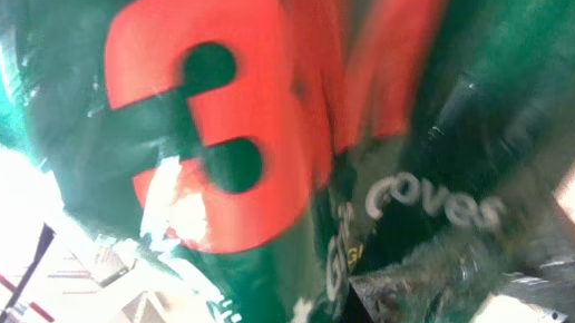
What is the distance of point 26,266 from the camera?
229.8cm

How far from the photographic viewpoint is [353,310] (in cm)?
7.0

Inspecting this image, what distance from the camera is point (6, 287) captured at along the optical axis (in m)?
2.190

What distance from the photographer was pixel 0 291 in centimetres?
216.5

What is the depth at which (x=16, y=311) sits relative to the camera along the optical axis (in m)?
2.198
